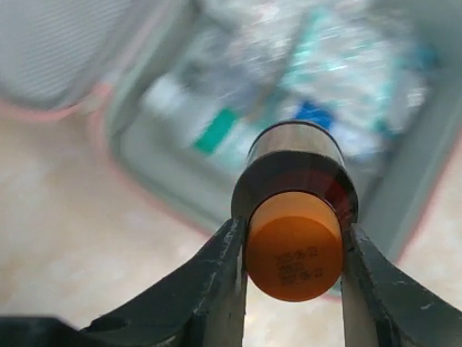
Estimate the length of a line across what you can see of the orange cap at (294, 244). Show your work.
True size ≈ 3.1 cm
Opposite edges: (294, 192), (294, 300)
Apparent size = 300 − 192 = 108 px
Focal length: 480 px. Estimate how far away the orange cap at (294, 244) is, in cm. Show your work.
Depth = focal length × true size ÷ apparent size = 480 × 3.1 ÷ 108 = 13.8 cm
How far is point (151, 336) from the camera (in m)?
0.065
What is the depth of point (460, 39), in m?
0.399
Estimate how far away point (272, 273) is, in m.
0.137
